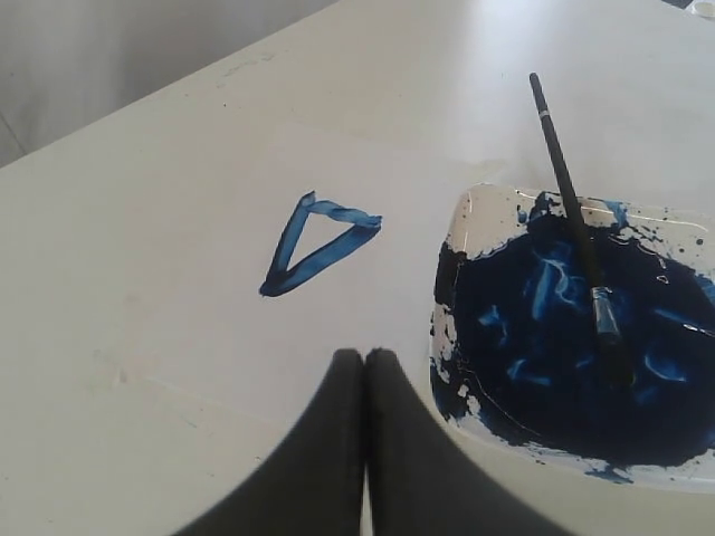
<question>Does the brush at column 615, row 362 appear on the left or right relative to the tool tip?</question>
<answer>Right</answer>
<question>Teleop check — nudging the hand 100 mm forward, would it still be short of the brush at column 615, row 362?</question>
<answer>Yes</answer>
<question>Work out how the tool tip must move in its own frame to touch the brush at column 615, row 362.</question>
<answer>Right by 185 mm, then down by 149 mm, then forward by 243 mm</answer>
